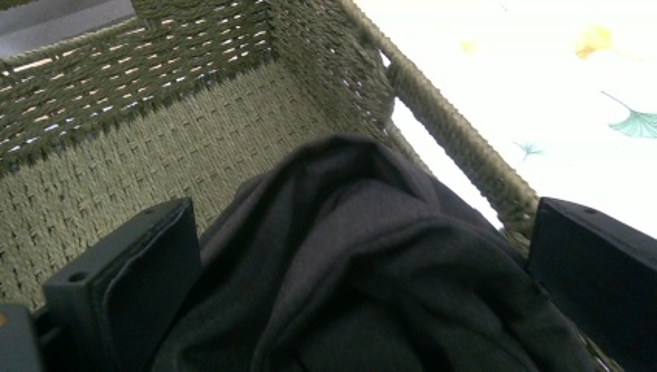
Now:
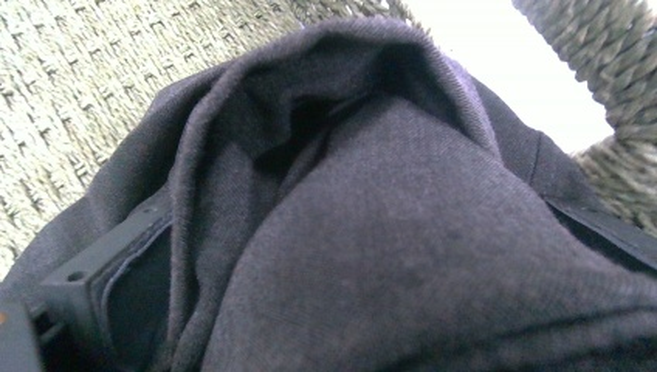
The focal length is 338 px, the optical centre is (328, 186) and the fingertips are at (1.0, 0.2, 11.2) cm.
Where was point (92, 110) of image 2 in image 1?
[189, 191]
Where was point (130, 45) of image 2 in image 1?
[216, 147]
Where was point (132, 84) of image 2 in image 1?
[216, 173]
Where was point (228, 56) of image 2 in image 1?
[281, 154]
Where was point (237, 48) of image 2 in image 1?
[287, 149]
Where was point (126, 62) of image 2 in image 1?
[213, 159]
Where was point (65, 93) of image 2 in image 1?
[174, 180]
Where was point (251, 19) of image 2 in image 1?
[297, 129]
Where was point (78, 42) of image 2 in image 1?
[184, 145]
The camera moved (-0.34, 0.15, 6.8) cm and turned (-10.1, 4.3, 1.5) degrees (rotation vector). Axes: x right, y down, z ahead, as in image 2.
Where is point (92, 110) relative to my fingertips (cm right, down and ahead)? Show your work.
Same point in image 1: (189, 191)
Lens distortion: small
Without the rotation = (189, 191) rotated by (10.1, -4.3, -1.5) degrees = (156, 134)
Disparity in x = 156 - 92 = 64 px
Pixels from centre = 156 - 328 = -172 px
Depth = (focal length · move right - pixels from centre · move ahead) / disparity = (338 · (-0.34) - (-172) · 6.8) / 64 = (-114.92 - (-1169.6)) / 64 = 1054.68 / 64 = 16.5 cm
Right of the camera ≈ -11.7 cm
Down from the camera ≈ -3.8 cm
Offset = (right, down, depth) - fingertips = (-11.7, -3.8, 16.5) - (1.0, 0.2, 11.2) = (-12.7, -4.0, 5.3) cm
Between the fingers? no
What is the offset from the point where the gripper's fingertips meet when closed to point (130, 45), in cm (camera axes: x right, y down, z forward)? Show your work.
Same point in image 1: (216, 147)
Lens distortion: small
Without the rotation = (216, 147) rotated by (10.1, -4.3, -1.5) degrees = (180, 86)
Disparity in x = 180 - 130 = 50 px
Pixels from centre = 180 - 328 = -148 px
Depth = (focal length · move right - pixels from centre · move ahead) / disparity = (338 · (-0.34) - (-148) · 6.8) / 50 = (-114.92 - (-1006.4)) / 50 = 891.48 / 50 = 17.8 cm
Right of the camera = (x - centre x) · depth / focal length = (130 - 328) · 17.8 / 338 = -10.4 cm
Down from the camera = (y - centre y) · depth / focal length = (45 - 186) · 17.8 / 338 = -7.4 cm
Offset = (right, down, depth) - fingertips = (-10.4, -7.4, 17.8) - (1.0, 0.2, 11.2) = (-11.4, -7.6, 6.6) cm
Between the fingers? no
